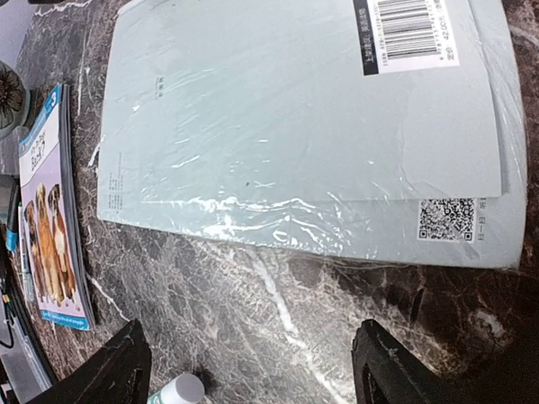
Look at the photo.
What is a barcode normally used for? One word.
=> Scanning
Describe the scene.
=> A dark, marbled surface with white veins holds a large pale item wrapped in clear plastic, with a barcode and a QR code on it. A booklet with dogs on the front lies to the left, and a small white-capped object is near the bottom. Two black gripper fingers show at the lower edge.
Work out how much the end effector should move sideways and vertically to point at the point at x=296, y=116. I need it in centimetres.
=> 1.6 centimetres to the right, 6.4 centimetres up.
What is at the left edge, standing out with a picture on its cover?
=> It is a book or booklet with dogs on its cover.
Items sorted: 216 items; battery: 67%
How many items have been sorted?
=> 216 items have been sorted.
